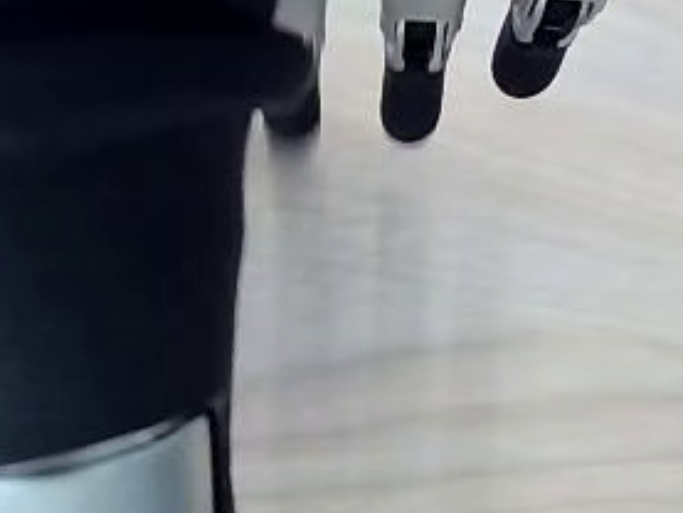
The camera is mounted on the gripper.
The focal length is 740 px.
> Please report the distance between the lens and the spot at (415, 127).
178 mm
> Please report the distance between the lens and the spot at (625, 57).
238 mm
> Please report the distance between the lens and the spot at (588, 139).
229 mm
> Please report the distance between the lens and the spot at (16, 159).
43 mm
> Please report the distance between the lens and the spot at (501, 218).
211 mm
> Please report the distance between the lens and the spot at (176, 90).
49 mm
